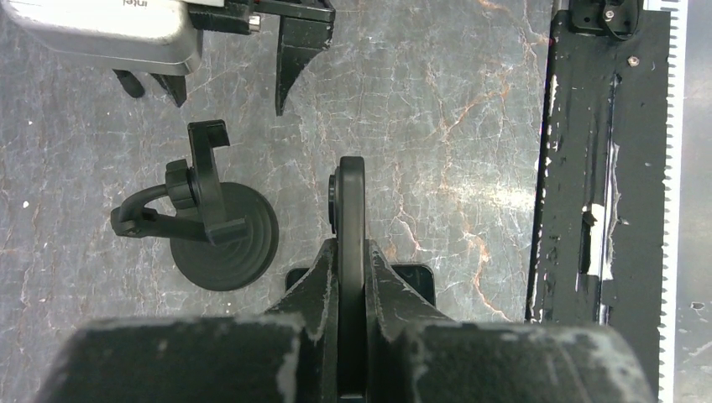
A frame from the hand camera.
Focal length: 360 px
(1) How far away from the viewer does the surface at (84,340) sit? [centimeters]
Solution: The distance from the camera to the surface at (84,340) is 3.5 cm.
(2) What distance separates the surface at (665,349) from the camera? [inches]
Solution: Relative to the camera, the surface at (665,349) sits at a depth of 12.9 in.
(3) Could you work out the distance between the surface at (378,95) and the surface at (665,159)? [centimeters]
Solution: In the real scene, the surface at (378,95) and the surface at (665,159) are separated by 29.5 cm, point to point.
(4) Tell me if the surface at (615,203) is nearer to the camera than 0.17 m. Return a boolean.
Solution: False
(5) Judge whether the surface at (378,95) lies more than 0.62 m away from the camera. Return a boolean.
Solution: False
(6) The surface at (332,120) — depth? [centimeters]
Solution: The depth of the surface at (332,120) is 39.4 cm.
